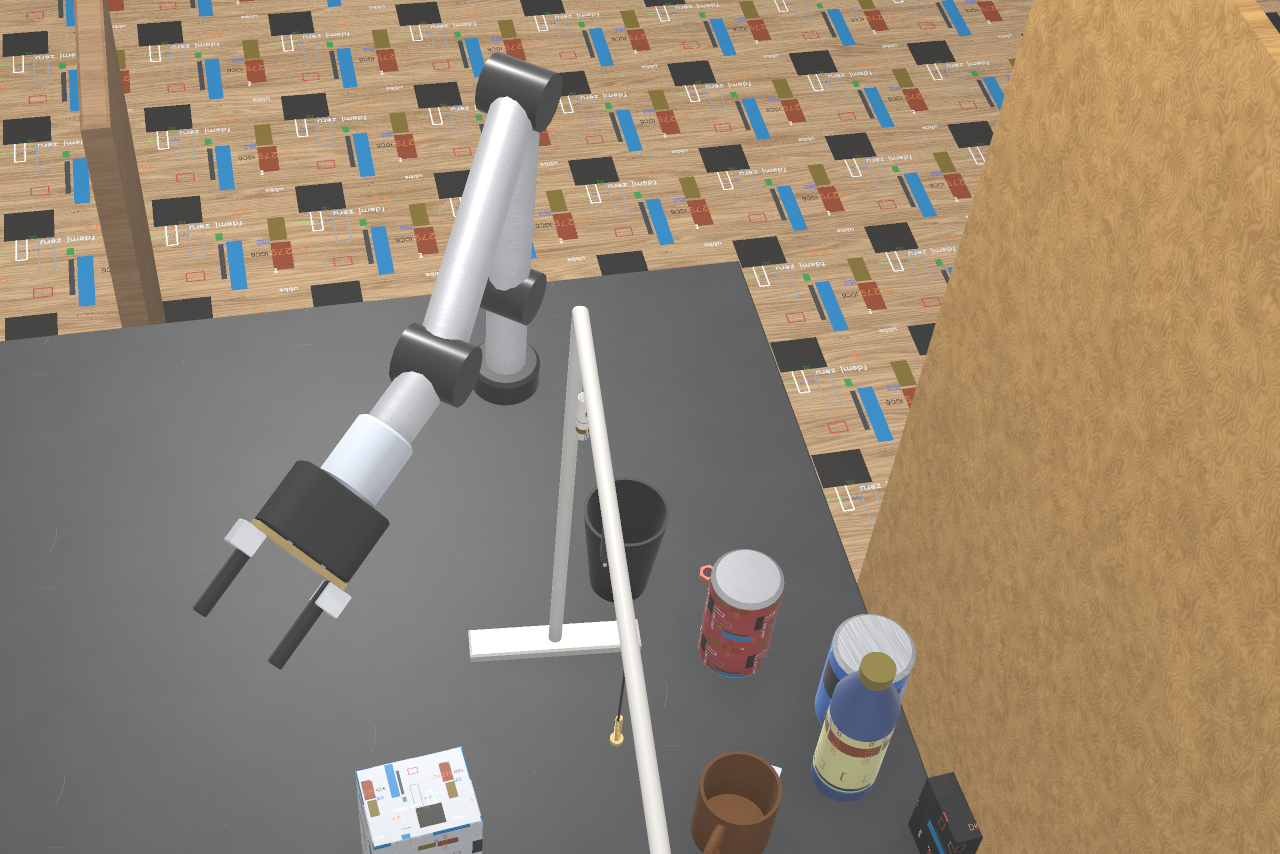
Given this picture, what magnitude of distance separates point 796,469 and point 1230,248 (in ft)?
1.64

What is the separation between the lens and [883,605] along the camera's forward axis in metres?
2.53

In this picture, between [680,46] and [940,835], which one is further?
[680,46]

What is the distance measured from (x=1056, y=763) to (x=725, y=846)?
639mm

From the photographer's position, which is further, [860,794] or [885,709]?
[860,794]

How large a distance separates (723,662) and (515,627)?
198mm

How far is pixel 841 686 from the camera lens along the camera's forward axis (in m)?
1.51

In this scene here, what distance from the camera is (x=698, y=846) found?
60.86 inches

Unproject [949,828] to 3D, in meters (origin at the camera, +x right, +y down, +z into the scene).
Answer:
(0.258, 0.335, 1.484)

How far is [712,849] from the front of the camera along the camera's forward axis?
1478 millimetres

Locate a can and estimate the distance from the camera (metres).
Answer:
[740,612], 1.575 metres

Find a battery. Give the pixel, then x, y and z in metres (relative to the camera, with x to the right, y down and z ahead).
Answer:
(581, 419), at (-0.043, -0.005, 1.298)

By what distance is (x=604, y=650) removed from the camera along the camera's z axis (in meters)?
1.66

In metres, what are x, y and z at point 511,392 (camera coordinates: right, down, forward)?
(-0.133, -0.036, 1.833)

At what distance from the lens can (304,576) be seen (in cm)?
169.7

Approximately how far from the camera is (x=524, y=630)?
1.66 m

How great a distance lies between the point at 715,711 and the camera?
163.7cm

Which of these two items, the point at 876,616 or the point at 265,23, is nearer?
the point at 876,616

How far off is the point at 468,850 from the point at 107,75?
1.30 meters
